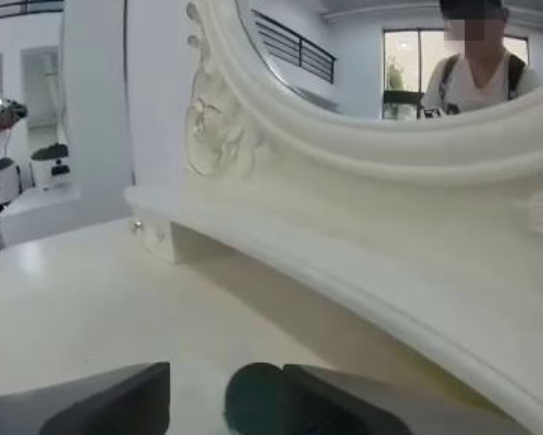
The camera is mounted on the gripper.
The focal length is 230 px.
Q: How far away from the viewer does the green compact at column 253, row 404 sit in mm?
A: 118 mm
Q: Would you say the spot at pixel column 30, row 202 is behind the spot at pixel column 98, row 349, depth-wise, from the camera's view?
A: yes
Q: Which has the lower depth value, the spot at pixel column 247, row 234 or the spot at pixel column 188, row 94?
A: the spot at pixel column 247, row 234
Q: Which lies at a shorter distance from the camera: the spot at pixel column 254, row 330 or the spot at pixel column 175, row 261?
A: the spot at pixel column 254, row 330
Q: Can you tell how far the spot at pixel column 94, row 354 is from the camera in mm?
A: 133 mm
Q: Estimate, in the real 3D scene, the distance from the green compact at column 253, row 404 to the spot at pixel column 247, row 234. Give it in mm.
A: 123 mm
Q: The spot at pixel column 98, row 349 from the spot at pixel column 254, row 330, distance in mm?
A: 145 mm
